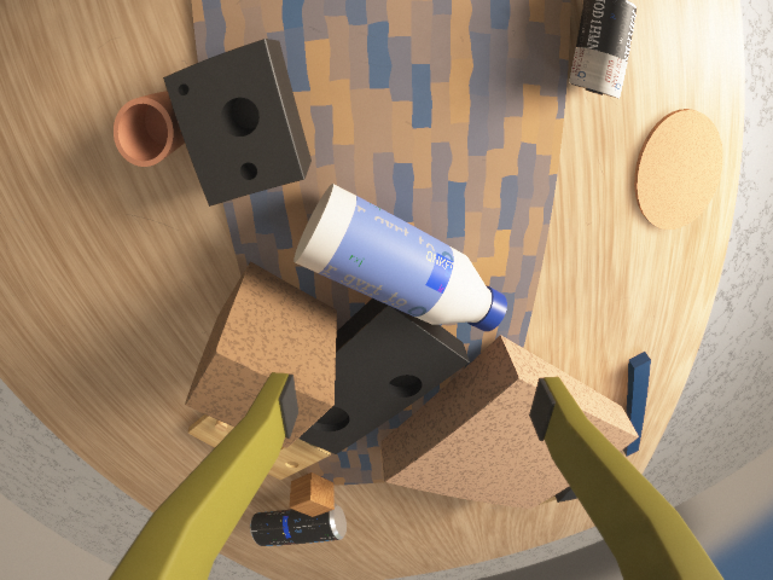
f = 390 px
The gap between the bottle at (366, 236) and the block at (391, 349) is 0.2 in.
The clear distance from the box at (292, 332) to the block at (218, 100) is 2.3 in.
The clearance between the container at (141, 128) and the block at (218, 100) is 0.2 in.
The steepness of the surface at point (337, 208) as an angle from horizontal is 55 degrees.
